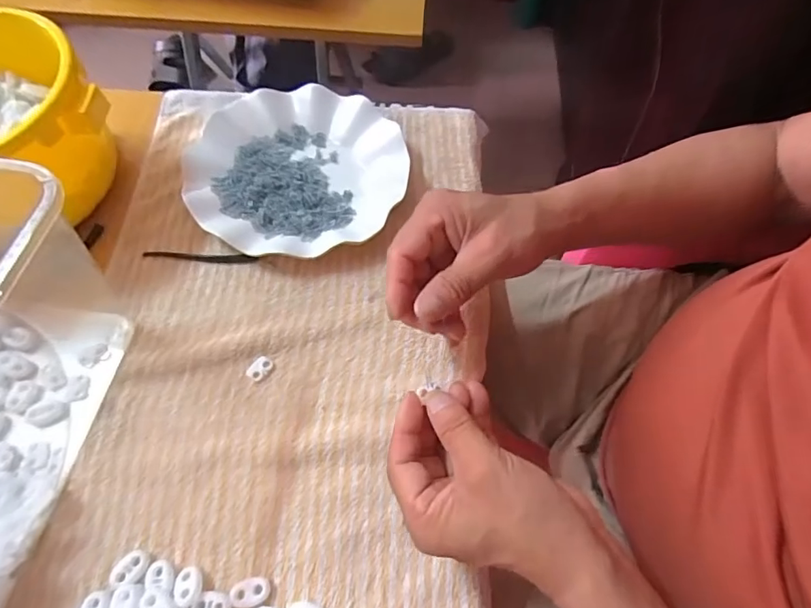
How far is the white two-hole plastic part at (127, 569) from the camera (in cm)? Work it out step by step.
Opposite edges: (111, 588), (147, 552)
Real size ≈ 3.0 cm
Size in the image = √((147 - 111)² + (588 - 552)²) = 51 px
Focal length ≈ 510 px
Distance = focal length · real size / size in the image = 510 · 3.0 / 51 = 30.0 cm
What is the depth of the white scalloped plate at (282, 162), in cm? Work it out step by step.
Opposite edges: (181, 172), (410, 172)
Real size ≈ 19.8 cm
Size in the image = 410 - 181 = 229 px
Distance = focal length · real size / size in the image = 510 · 19.8 / 229 = 44.1 cm
